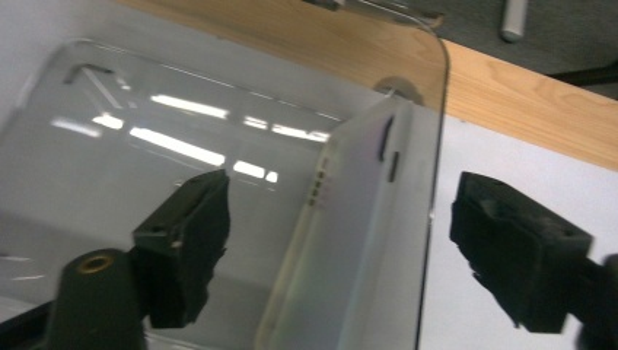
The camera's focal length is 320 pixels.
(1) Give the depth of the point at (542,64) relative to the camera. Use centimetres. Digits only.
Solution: 124.2
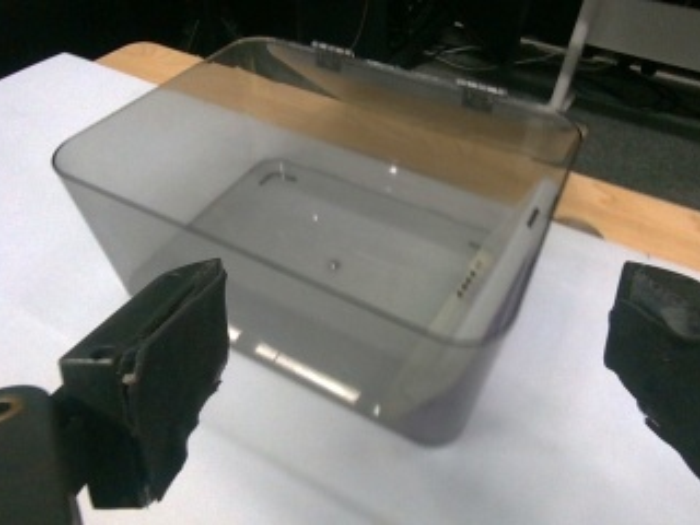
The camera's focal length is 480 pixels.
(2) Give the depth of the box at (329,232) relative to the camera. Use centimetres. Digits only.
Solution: 33.7
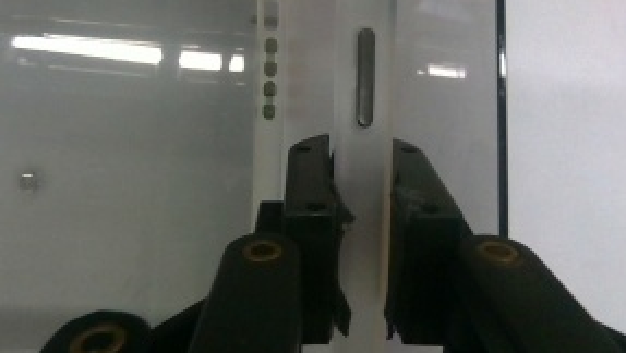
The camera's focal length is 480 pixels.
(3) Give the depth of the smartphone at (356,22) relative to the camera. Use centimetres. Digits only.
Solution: 7.1
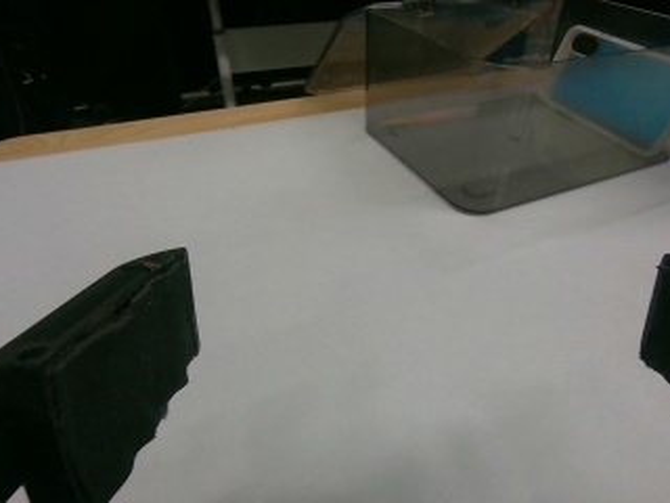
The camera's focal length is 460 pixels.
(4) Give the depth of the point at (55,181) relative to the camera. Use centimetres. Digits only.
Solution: 34.2
